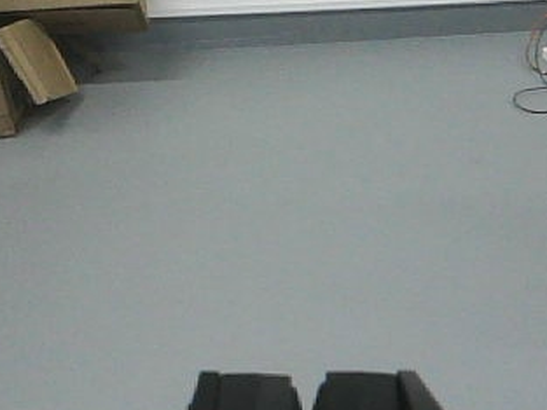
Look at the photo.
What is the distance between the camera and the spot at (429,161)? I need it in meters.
2.06 m
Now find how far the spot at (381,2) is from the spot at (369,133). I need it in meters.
0.67 m
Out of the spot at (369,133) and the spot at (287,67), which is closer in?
the spot at (369,133)
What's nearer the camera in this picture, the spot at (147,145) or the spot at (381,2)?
the spot at (147,145)
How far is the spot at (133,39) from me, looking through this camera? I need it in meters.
2.72 m
